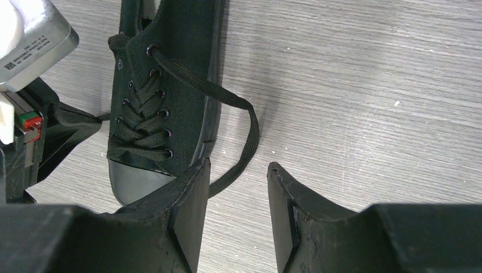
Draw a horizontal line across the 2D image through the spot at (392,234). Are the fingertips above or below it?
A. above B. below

A. above

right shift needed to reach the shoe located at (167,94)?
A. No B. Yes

A. No

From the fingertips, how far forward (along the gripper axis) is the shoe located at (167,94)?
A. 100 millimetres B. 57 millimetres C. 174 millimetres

B. 57 millimetres

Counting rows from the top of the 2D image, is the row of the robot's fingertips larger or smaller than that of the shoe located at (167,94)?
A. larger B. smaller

A. larger

